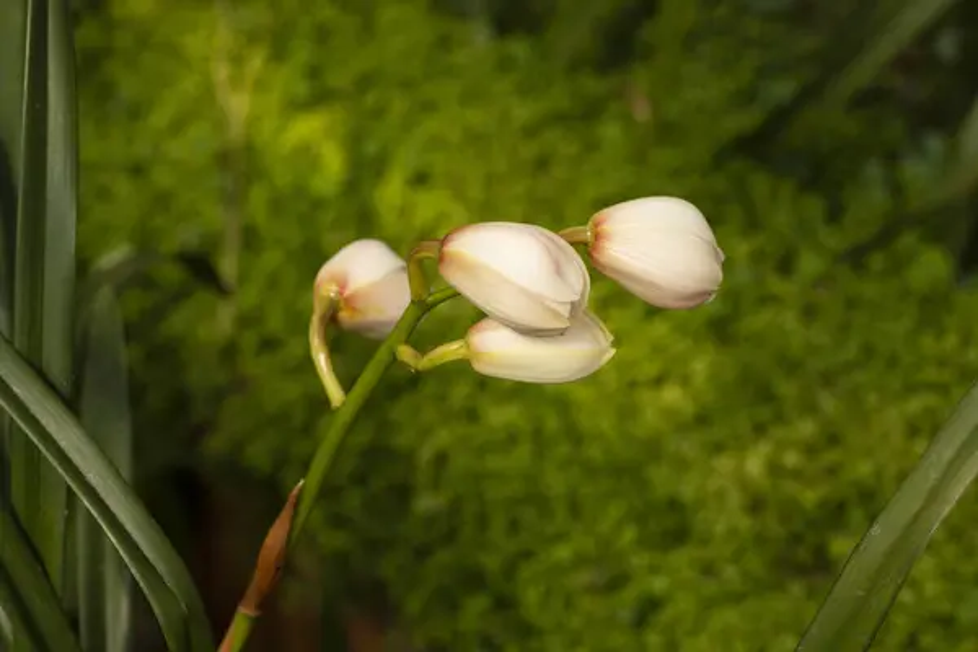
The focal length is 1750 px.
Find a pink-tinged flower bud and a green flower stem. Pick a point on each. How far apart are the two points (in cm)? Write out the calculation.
Pink-tinged flower bud: at (517, 274), depth ≈ 39.1 cm
Green flower stem: at (357, 403), depth ≈ 40.4 cm
Gap in the image plane ≈ 4.7 cm
Depth gap = 40.4 - 39.1 = 1.3 cm
Distance = √(gap in the image plane² + depth gap²) = √(4.7² + 1.3²) = 4.9 cm
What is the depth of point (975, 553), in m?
0.600
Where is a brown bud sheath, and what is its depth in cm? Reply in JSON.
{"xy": [269, 558], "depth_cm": 42.6}
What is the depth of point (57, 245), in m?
0.487
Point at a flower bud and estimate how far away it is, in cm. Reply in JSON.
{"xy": [540, 351], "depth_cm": 40.9}
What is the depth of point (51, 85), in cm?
47.1
